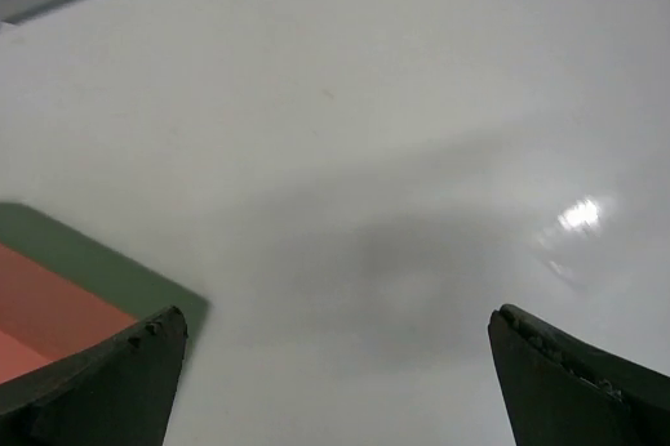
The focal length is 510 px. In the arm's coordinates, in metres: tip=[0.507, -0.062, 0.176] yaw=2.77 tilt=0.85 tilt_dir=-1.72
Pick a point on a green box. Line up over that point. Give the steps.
Green box: at (79, 262)
Where the gripper would land: (408, 265)
Offset right in the picture ≈ -0.252 m
Offset up in the picture ≈ 0.000 m
Picture right, in the arm's axes = (cos(yaw), sin(yaw)) = (cos(2.77), sin(2.77)) = (-0.932, 0.363)
Picture up, in the arm's axes = (-sin(yaw), cos(yaw)) = (-0.363, -0.932)
Move = offset right · picture right + offset up · picture up = -0.252 · (-0.932, 0.363) + 0.000 · (-0.363, -0.932) = (0.235, -0.091) m
Target = tip + move = (0.507, -0.062) + (0.235, -0.091) = (0.742, -0.153) m
Length of the move = √(0.235² + (-0.091)²) = 0.252 m
Lined up already (within 0.02 m)? 0.252 ≥ 0.02, so no
